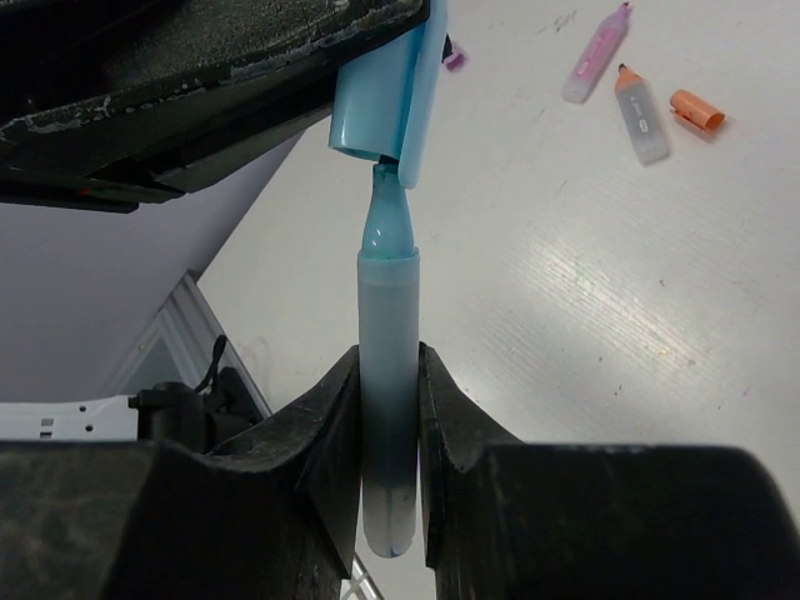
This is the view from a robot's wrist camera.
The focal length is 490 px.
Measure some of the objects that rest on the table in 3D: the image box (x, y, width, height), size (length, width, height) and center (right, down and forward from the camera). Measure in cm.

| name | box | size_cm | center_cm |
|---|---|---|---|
| orange cap | [670, 90, 55, 42] | [3.9, 2.1, 2.0] | [23.8, -15.0, 38.7] |

